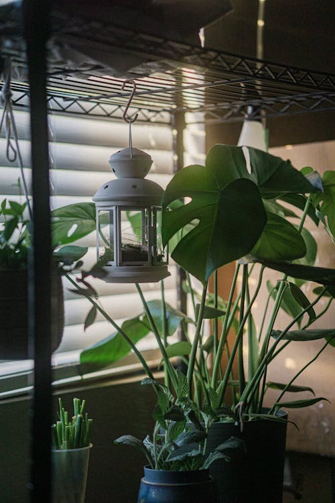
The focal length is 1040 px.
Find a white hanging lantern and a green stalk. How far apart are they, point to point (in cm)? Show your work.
White hanging lantern: pixel (130, 221), depth ≈ 173.0 cm
Green stalk: pixel (238, 338), depth ≈ 178.3 cm
Gap in the image plane ≈ 26.8 cm
Depth gap = 178.3 − 173.0 = 5.3 cm
Total distance = √(gap in the image plane² + depth gap²) = √(26.8² + 5.3²) = 27.3 cm
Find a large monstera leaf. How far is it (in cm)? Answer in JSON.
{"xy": [229, 208], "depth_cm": 157.7}
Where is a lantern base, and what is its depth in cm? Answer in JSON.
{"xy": [135, 273], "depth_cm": 162.6}
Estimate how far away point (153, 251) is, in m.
1.668
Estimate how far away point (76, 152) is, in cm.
206.0
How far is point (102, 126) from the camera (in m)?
2.118
